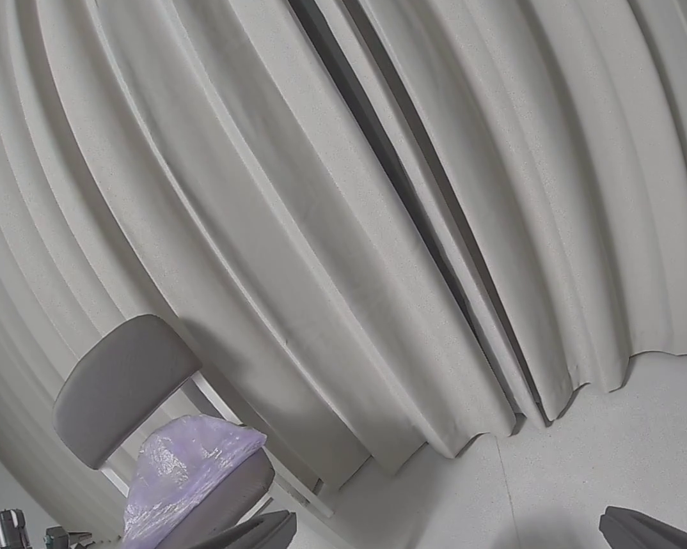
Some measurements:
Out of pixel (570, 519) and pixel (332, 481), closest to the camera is pixel (570, 519).
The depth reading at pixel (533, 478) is 0.587 metres.
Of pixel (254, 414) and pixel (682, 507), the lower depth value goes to pixel (682, 507).
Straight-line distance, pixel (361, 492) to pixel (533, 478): 0.551 metres.
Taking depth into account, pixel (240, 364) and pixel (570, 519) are 0.896 metres apart.
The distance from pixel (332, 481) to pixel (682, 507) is 0.982 metres.
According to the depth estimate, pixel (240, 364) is 0.896 metres from the camera.
